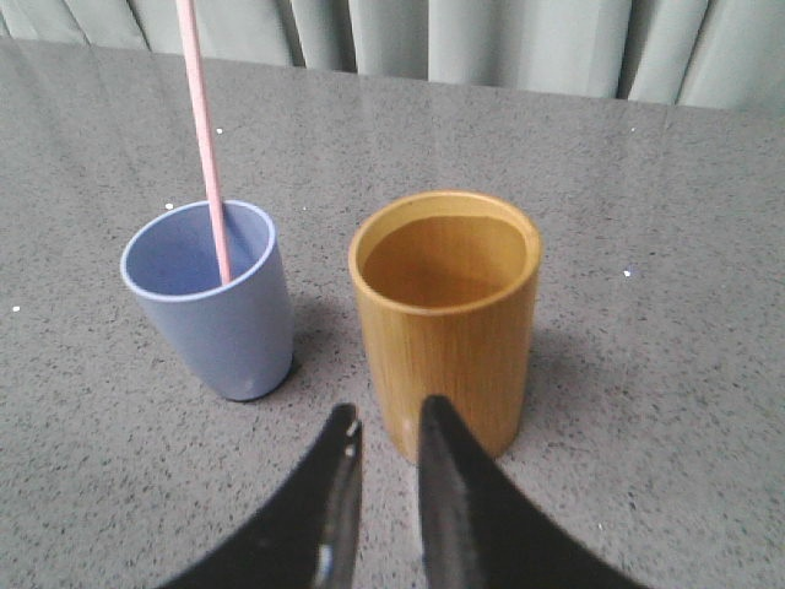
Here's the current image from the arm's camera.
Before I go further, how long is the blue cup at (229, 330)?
about 11.6 centimetres
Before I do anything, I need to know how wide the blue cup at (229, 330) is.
about 7.1 centimetres
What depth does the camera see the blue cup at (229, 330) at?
about 30.5 centimetres
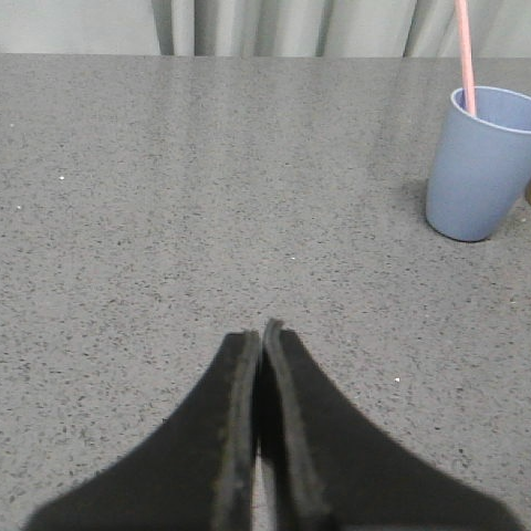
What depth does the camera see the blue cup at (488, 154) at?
about 38.1 centimetres
